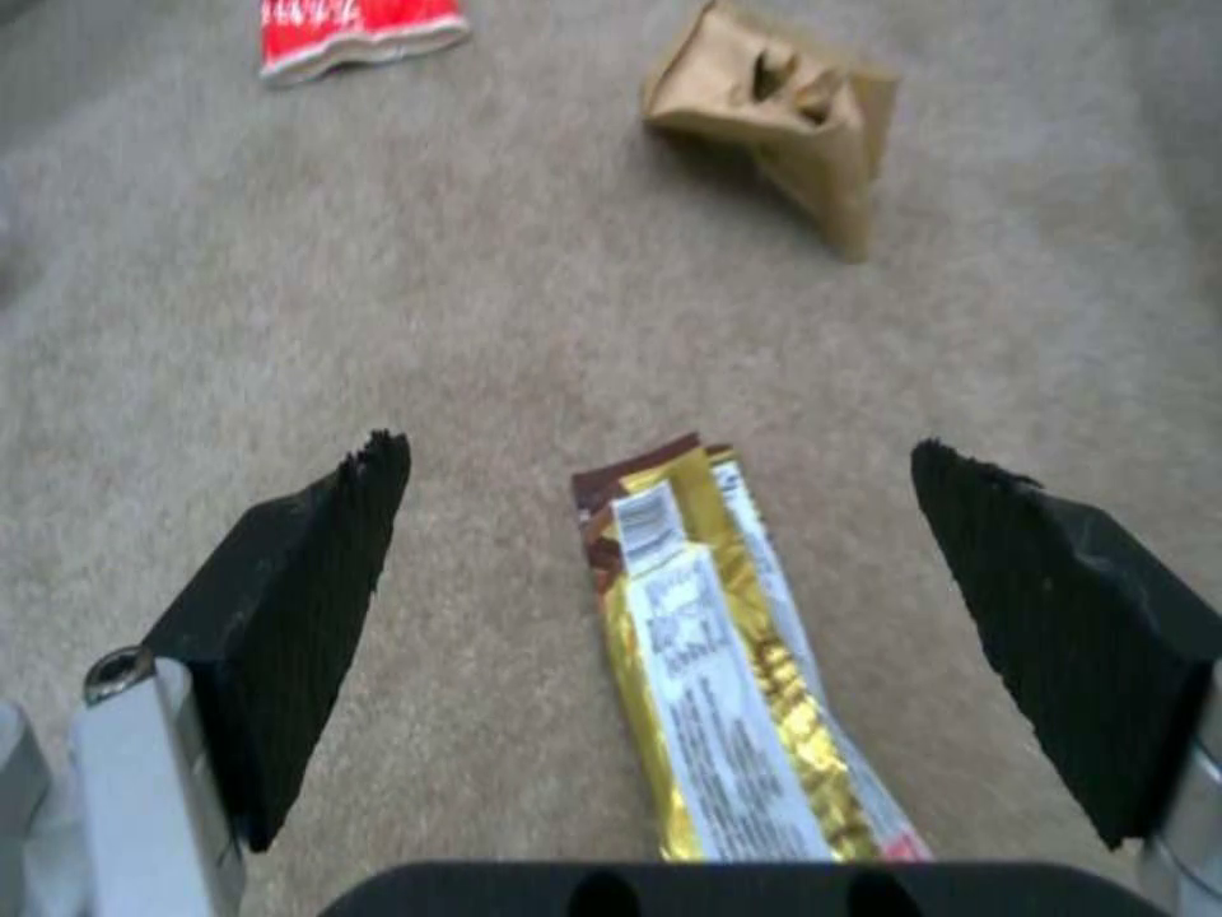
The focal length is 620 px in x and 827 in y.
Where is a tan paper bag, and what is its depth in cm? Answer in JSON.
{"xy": [749, 80], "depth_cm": 36.9}
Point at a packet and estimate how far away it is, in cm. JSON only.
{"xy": [745, 766], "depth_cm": 19.6}
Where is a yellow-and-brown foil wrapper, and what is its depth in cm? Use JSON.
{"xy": [681, 462], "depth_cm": 28.0}
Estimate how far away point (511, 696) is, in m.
0.24
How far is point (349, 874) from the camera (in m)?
0.20
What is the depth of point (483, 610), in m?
0.26
